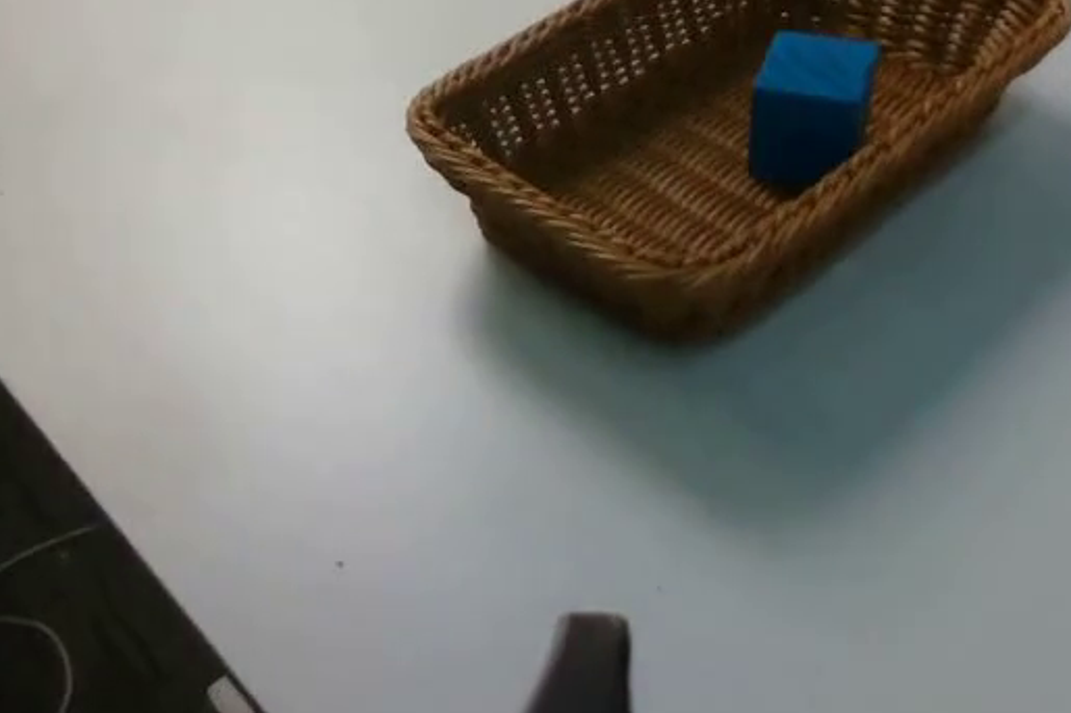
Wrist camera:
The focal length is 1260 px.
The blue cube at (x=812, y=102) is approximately fifty-three millimetres in width.
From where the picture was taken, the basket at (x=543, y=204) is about five hundred twenty-eight millimetres away.
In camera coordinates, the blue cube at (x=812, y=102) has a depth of five hundred eighty-four millimetres.
